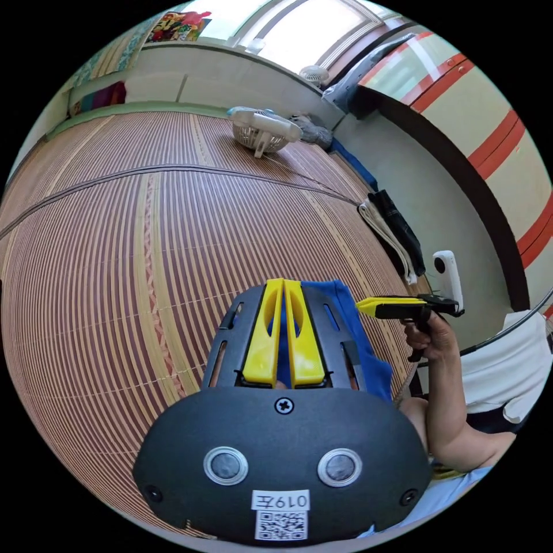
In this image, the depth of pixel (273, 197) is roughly 0.536m.
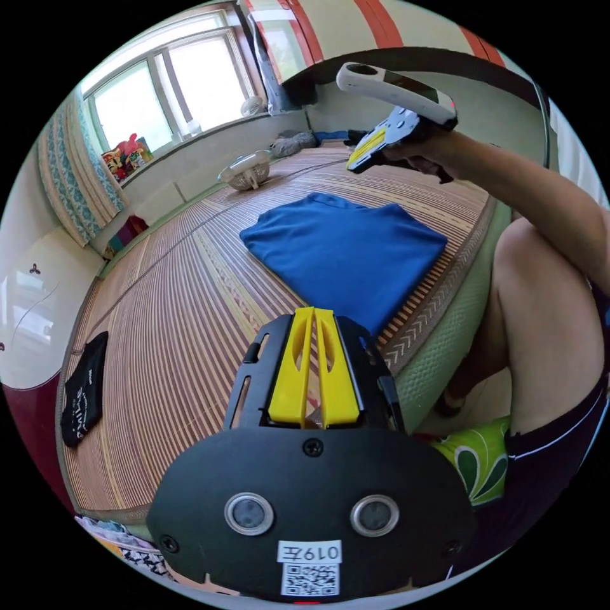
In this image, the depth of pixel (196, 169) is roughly 1.496m.
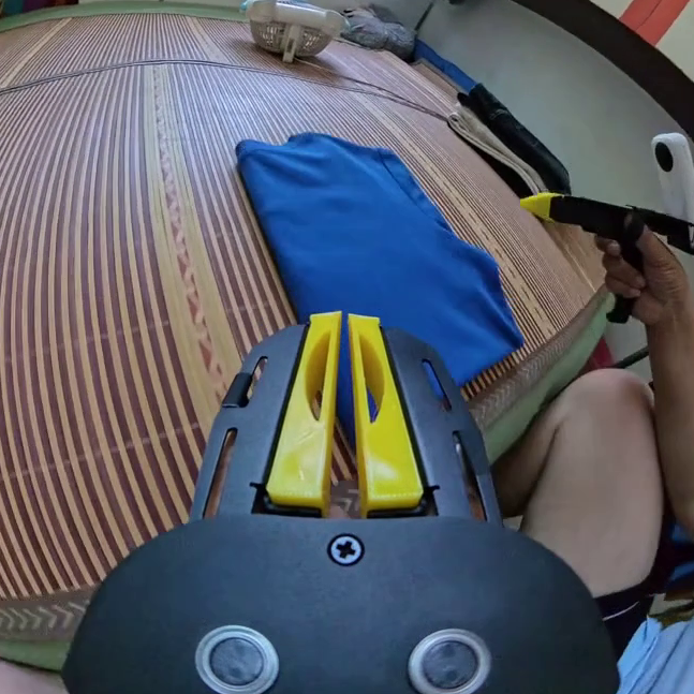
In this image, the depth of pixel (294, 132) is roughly 0.488m.
